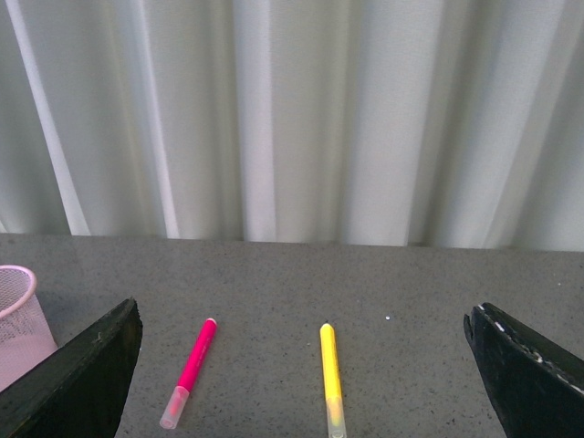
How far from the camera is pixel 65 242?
65.3cm

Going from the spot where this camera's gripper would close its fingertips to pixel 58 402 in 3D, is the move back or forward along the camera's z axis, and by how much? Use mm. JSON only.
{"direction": "back", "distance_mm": 35}

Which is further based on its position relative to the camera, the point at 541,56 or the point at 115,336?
the point at 541,56

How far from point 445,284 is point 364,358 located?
0.605 feet

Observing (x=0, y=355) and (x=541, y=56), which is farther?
(x=541, y=56)

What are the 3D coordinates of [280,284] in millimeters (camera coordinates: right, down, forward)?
(-16, 86, 556)

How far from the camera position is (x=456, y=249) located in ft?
2.107

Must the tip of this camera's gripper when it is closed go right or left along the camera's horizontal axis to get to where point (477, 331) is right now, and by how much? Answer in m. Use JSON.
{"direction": "right", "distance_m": 0.041}

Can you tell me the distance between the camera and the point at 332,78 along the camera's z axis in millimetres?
559

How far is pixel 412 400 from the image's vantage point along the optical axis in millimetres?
393

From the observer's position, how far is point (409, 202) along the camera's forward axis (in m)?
0.621

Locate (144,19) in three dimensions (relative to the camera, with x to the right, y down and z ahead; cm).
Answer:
(-16.9, -22.8, 47.4)

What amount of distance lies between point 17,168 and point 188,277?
33.5cm

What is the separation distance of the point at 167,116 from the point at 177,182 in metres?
0.101

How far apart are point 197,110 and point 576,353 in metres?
0.524

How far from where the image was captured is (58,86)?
1.745ft

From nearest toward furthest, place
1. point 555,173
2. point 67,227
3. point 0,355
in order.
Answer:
point 0,355 → point 555,173 → point 67,227

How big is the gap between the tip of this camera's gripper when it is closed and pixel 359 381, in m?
0.345

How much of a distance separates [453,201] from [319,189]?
200 millimetres

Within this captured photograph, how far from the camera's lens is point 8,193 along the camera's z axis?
0.639m

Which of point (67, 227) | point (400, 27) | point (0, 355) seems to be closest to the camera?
point (0, 355)

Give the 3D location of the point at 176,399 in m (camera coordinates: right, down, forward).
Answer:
(-0.107, 0.167, 0.383)

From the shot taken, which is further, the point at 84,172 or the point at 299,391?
the point at 84,172

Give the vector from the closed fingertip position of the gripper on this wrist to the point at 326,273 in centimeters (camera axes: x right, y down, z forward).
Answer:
(4.4, 5.1, 48.1)

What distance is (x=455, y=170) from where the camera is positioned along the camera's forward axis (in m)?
0.628

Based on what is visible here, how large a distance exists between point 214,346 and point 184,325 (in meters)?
0.052

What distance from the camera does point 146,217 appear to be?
689 millimetres
